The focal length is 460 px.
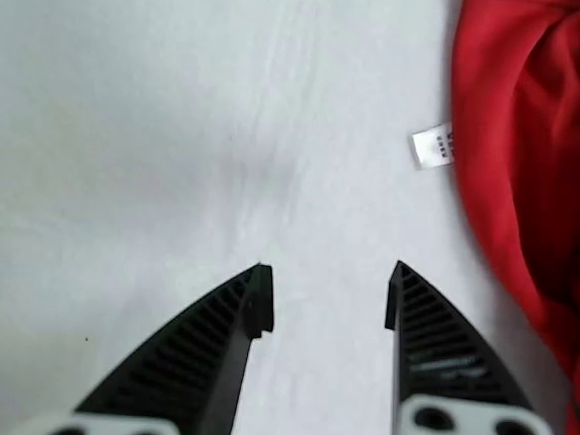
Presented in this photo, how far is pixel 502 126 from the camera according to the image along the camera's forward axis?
180mm

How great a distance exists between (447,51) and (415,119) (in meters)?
0.031

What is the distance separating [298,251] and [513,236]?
0.280 feet

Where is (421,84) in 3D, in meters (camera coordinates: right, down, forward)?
(0.054, -0.054, 0.186)

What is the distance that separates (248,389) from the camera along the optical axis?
0.186 meters

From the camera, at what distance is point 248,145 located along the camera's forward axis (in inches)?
7.36

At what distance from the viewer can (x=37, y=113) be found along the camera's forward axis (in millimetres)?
189

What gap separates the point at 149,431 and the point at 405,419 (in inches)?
1.61

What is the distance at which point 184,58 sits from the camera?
7.39 inches

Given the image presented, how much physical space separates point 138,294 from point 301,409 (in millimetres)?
80

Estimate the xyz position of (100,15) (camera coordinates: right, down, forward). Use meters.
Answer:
(-0.078, -0.083, 0.189)

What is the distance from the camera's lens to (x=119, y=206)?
187mm

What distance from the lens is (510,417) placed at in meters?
0.075

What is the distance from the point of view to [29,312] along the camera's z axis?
0.617 feet

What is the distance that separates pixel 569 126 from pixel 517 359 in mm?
96

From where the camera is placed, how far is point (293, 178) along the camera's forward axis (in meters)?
0.186

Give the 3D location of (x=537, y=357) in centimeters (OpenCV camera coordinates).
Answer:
(10.0, 5.7, 18.5)

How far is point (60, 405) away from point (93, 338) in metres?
0.030
